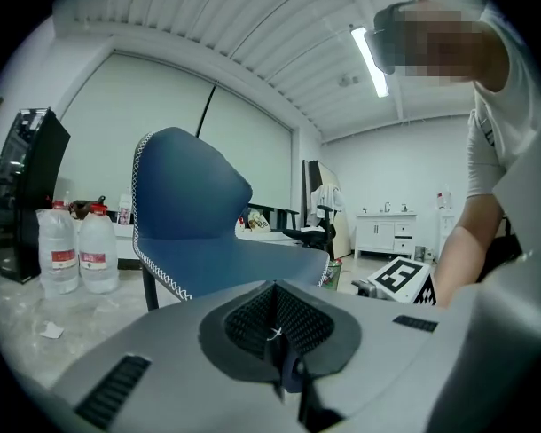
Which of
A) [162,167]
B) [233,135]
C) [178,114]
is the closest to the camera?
[162,167]

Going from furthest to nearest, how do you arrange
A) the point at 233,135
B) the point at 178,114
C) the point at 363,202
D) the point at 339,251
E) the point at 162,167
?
the point at 363,202
the point at 339,251
the point at 233,135
the point at 178,114
the point at 162,167

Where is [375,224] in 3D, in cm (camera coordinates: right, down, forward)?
(177.1, 12.9, 190.6)

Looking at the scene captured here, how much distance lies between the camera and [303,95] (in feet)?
6.54

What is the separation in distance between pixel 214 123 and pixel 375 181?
10.261ft

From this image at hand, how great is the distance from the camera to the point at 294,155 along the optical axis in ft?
8.52

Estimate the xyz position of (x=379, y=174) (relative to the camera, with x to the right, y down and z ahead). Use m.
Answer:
(2.272, -0.888, 2.268)

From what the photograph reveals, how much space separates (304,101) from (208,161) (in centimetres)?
281.1

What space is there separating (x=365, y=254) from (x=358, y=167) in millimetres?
1901

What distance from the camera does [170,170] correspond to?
37.3cm

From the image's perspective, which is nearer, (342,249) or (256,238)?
(256,238)

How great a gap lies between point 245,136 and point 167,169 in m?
1.90

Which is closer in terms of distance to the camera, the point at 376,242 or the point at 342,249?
the point at 376,242

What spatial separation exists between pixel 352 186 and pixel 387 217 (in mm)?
1150

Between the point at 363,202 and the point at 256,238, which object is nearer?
the point at 256,238

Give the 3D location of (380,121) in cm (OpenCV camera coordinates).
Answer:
(239.8, -209.4, 202.8)

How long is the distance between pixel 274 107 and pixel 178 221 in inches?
105.23

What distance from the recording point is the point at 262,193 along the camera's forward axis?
212.2 cm

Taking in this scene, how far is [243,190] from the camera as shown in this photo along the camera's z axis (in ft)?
1.97

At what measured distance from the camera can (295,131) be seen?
2603 mm

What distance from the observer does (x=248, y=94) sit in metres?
1.80

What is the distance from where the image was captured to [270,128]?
7.422 feet

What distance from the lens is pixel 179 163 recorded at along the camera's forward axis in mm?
396
